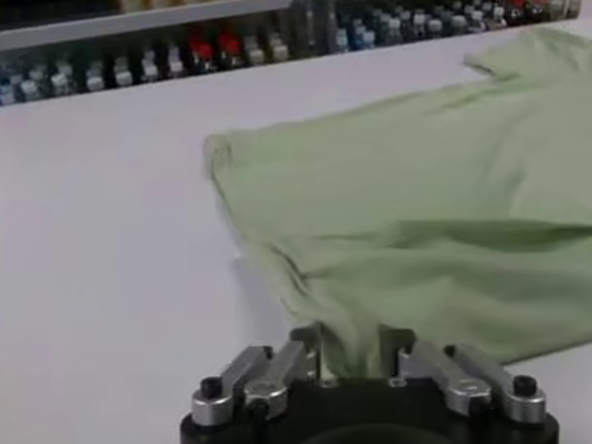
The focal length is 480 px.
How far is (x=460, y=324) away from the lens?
0.27 m

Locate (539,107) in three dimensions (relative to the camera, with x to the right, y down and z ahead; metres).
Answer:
(0.258, -0.121, 0.484)

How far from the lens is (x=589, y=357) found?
9.97 inches

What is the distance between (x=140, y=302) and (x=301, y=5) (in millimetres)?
1097

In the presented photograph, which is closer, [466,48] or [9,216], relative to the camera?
[9,216]

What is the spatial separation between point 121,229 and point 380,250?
210 millimetres

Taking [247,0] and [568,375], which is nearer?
[568,375]

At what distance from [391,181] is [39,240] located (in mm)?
290

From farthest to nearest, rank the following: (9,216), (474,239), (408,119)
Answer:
(408,119), (9,216), (474,239)

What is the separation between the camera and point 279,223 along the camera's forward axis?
1.218 feet

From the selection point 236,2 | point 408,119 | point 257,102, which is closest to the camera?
point 408,119

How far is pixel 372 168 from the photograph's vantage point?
0.42 metres

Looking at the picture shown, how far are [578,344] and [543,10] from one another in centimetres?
151.2

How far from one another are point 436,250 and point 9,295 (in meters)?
0.30

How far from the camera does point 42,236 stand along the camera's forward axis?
391 millimetres

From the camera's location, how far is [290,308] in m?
0.29

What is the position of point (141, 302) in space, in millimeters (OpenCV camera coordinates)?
(-103, 54, 323)

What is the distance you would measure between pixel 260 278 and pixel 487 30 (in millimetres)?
1416

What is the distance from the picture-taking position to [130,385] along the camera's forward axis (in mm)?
273

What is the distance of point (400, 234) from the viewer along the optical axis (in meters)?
0.33

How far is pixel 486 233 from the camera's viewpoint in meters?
0.32

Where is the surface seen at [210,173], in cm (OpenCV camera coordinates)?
(-7.8, -4.5, 44.2)

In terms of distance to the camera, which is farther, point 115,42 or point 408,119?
point 115,42
